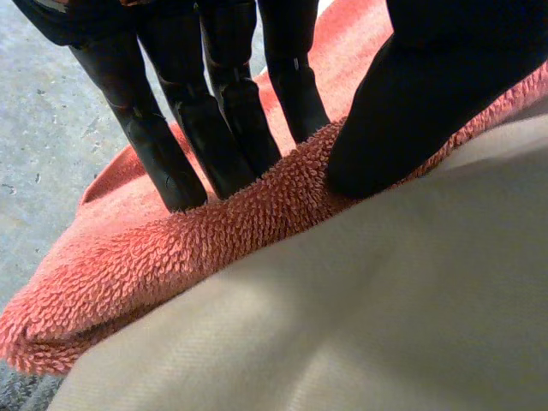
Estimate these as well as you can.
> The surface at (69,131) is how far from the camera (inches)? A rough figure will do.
17 inches
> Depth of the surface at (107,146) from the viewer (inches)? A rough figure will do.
18 inches
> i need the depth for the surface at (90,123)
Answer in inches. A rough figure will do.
18 inches
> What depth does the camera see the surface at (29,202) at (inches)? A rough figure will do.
17 inches
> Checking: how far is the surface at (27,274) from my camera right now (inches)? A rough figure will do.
17 inches
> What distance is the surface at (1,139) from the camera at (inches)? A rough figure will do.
16 inches
